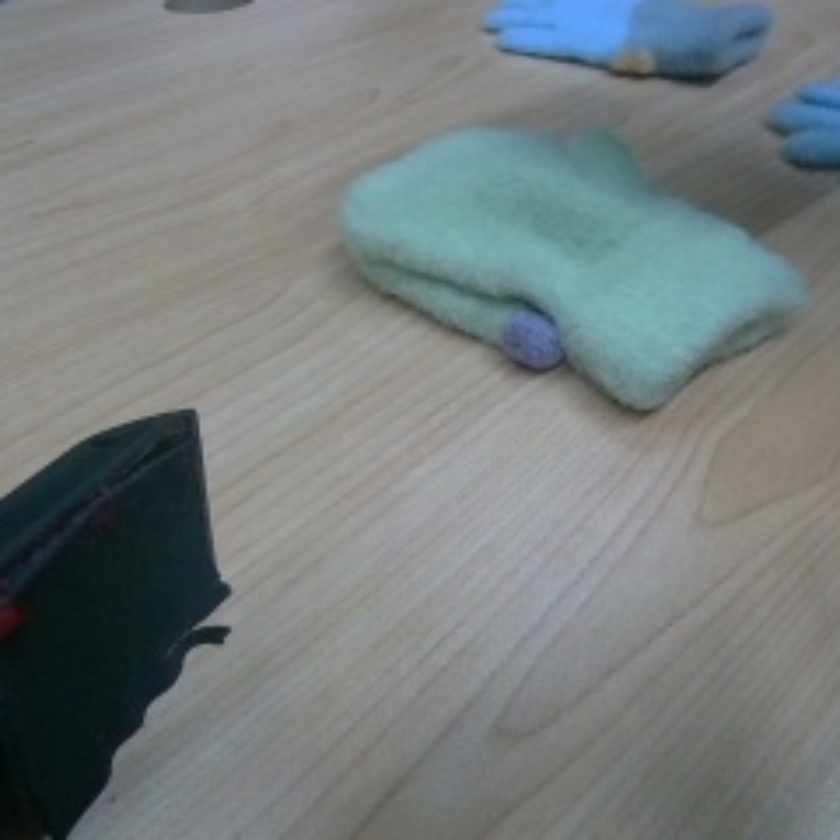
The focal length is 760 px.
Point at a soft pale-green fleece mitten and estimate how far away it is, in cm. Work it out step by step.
Pixel: (509, 229)
Opposite edges: (398, 162), (753, 344)
Apparent size = sqrt((753 - 398)**2 + (344 - 162)**2) = 399 px
Physical size ~ 10.6 cm
Depth = focal length * physical size / apparent size = 760 * 10.6 / 399 = 20.2 cm
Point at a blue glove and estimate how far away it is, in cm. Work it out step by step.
Pixel: (680, 40)
Opposite edges: (498, 38), (764, 38)
Apparent size = 764 - 498 = 266 px
Physical size ~ 11.6 cm
Depth = focal length * physical size / apparent size = 760 * 11.6 / 266 = 33.1 cm
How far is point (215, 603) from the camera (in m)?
0.089
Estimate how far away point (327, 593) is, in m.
0.143
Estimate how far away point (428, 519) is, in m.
0.154
